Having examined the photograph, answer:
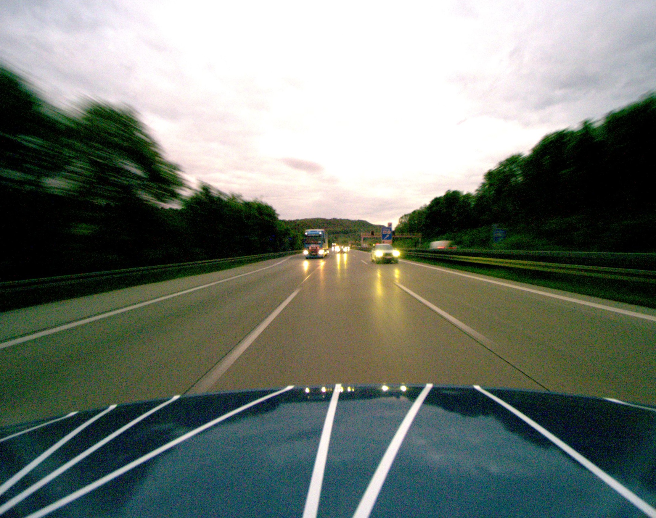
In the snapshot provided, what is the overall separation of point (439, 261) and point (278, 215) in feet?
135

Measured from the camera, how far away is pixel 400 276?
544 inches

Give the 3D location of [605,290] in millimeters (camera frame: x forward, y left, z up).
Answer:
(7710, -8249, -934)

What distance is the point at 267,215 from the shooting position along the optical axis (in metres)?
49.6

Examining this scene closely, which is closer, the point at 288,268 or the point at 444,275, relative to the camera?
the point at 444,275

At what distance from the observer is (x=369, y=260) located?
27967 millimetres

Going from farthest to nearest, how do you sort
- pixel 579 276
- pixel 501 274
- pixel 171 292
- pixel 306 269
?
1. pixel 306 269
2. pixel 501 274
3. pixel 171 292
4. pixel 579 276

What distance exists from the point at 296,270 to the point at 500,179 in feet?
230

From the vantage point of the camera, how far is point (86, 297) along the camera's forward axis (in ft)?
32.5

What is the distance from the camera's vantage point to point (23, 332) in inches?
236

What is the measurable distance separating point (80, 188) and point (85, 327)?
19.0 meters

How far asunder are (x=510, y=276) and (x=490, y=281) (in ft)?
3.07

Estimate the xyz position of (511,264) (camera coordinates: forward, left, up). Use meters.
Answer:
(11.44, -8.01, -0.25)

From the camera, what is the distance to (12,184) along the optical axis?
13.4 meters

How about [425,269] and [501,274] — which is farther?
[425,269]

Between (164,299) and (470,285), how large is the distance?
11130 mm

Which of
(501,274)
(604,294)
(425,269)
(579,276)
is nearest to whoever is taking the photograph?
(604,294)

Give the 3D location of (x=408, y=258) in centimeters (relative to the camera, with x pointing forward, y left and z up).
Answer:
(2771, -837, 2)

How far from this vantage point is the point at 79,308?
27.4ft

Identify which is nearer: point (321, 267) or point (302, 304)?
point (302, 304)

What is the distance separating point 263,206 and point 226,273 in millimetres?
32240

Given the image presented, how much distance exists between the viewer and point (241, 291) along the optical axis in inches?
416

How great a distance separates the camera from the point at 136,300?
371 inches
